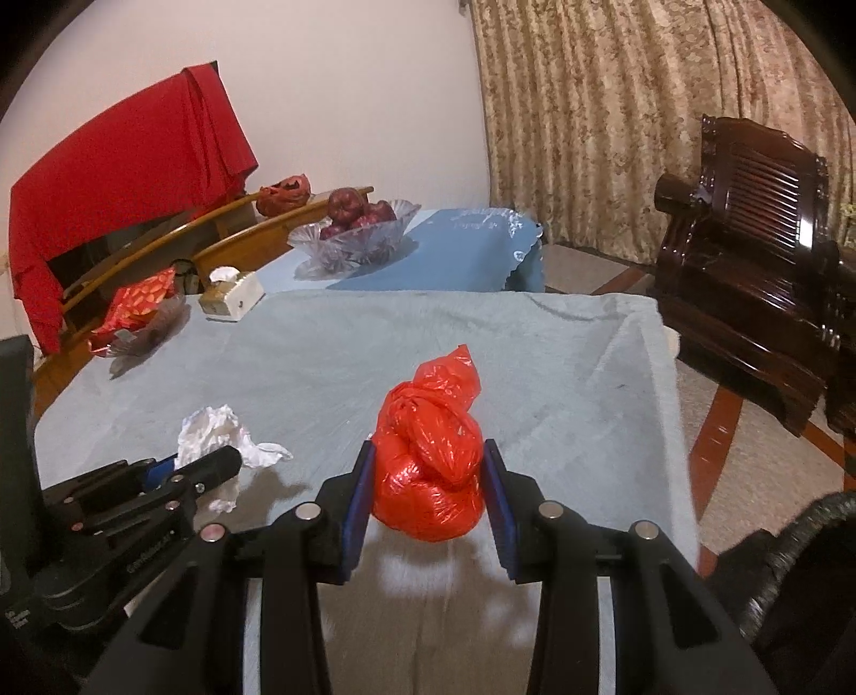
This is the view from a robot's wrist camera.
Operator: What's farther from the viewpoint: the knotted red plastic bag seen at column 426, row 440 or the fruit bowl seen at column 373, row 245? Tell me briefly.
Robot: The fruit bowl, by depth.
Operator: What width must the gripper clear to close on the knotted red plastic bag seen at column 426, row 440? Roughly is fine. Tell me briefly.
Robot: Just about 42 mm.
